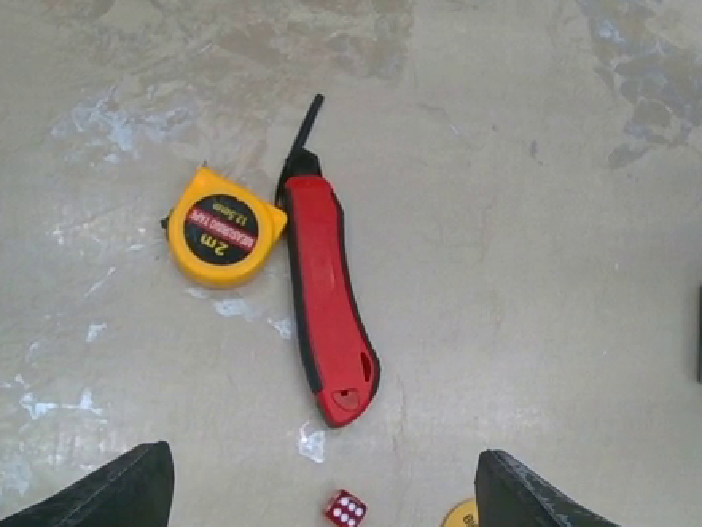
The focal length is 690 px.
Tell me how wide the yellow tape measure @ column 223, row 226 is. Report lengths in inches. approximately 2.2 in
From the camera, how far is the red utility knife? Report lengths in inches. approximately 14.7 in
